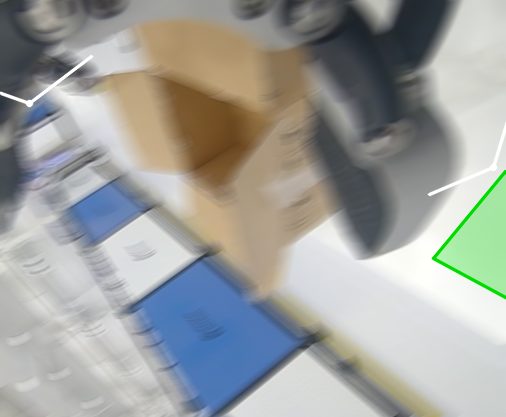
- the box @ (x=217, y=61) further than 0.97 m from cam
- no
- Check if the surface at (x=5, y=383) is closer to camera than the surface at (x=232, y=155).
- no
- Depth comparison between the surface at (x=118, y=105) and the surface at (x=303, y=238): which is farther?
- It would be the surface at (x=303, y=238).
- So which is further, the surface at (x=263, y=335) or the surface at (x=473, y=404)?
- The surface at (x=263, y=335).
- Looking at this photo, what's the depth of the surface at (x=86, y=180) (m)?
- Around 6.10 m.
